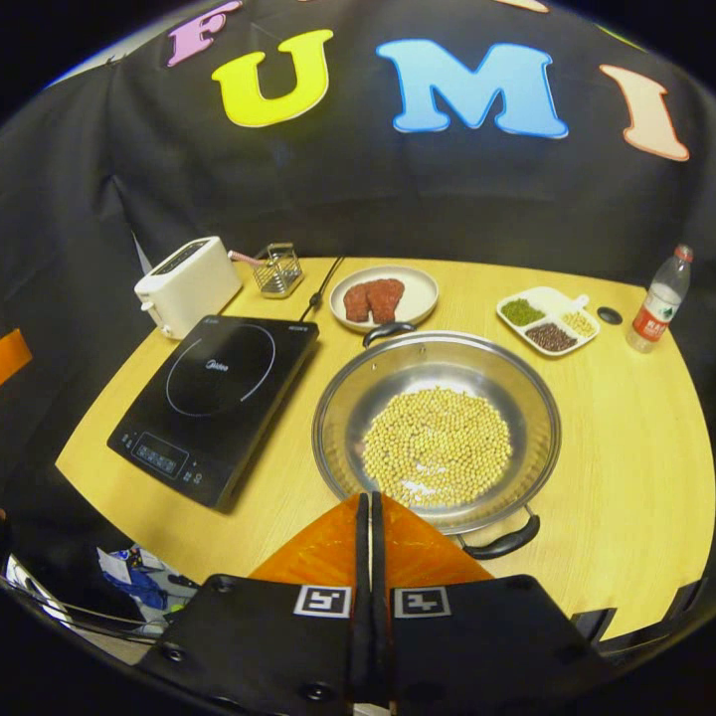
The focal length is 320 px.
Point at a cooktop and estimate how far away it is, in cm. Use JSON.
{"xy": [186, 434], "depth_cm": 35.7}
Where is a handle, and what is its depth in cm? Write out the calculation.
Pixel: (394, 326)
Opposite edges: (363, 340), (410, 323)
Apparent size = √((410 - 363)² + (340 - 323)²) = 50 px
Actual size ≈ 7.9 cm
Distance from the camera = focal length · actual size / apparent size = 320 · 7.9 / 50 = 50.6 cm
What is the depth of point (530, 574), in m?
0.23
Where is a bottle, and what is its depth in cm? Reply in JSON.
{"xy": [641, 331], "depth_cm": 39.2}
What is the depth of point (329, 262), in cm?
75.0
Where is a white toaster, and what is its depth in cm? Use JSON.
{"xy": [191, 284], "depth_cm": 54.8}
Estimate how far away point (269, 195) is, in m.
0.66
